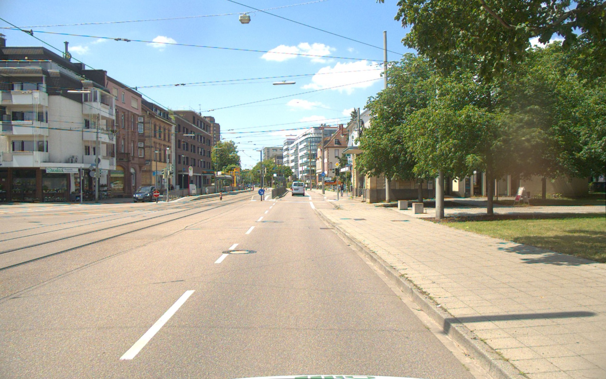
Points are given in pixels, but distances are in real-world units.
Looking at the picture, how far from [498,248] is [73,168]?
48.7 metres

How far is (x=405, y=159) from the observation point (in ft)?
104

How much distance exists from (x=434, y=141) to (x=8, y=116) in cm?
4574

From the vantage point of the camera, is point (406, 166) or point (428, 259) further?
point (406, 166)

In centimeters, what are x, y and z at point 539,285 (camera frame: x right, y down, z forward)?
(314, 127, 689)

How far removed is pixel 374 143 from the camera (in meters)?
32.4

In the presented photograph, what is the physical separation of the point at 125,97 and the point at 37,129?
21.9 metres

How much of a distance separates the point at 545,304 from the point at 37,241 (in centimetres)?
1438

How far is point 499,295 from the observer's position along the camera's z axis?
6.44m

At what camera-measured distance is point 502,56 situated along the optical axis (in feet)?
39.0

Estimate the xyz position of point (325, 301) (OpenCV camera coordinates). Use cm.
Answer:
(24, 149, 691)

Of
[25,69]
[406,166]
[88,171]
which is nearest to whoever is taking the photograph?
[406,166]

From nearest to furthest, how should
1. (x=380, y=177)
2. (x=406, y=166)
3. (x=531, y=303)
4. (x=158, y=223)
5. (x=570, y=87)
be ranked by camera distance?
(x=531, y=303), (x=570, y=87), (x=158, y=223), (x=406, y=166), (x=380, y=177)

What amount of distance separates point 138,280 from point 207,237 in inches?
289

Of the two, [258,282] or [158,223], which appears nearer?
[258,282]

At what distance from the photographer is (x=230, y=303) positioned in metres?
6.65

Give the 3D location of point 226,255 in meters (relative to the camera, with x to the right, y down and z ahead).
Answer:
(-1.78, 1.44, 11.12)

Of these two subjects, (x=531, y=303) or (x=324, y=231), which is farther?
(x=324, y=231)

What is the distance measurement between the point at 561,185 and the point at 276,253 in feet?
118

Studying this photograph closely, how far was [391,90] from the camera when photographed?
106 ft

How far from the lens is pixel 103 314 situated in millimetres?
6191

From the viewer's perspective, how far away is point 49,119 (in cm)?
5044

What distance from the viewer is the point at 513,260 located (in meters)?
9.12
